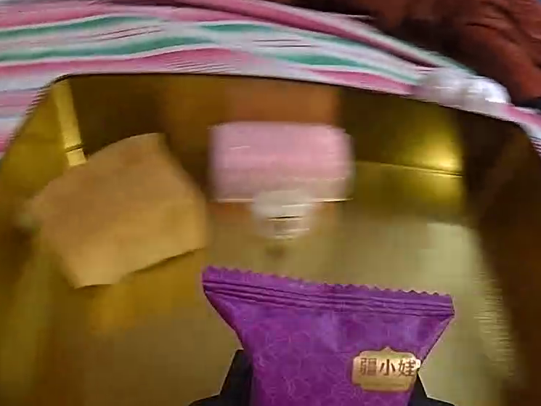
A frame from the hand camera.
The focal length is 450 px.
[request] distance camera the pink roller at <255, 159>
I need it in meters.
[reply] Estimated at 0.209m.
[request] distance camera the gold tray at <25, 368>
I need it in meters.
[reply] Estimated at 0.156m.
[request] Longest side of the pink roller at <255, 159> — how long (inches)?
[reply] 2.7in, roughly.
